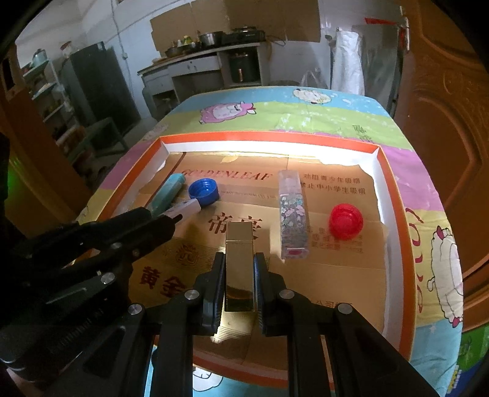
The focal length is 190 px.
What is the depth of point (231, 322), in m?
0.120
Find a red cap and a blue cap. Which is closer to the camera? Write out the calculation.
Red cap: at (345, 218), depth ≈ 14.3 cm
Blue cap: at (202, 189), depth ≈ 18.7 cm
Depths: 14.3 < 18.7
Closer to the camera: red cap
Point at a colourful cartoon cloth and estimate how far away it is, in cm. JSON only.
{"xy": [296, 109], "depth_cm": 30.5}
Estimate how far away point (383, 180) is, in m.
0.154
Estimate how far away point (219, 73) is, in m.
1.364
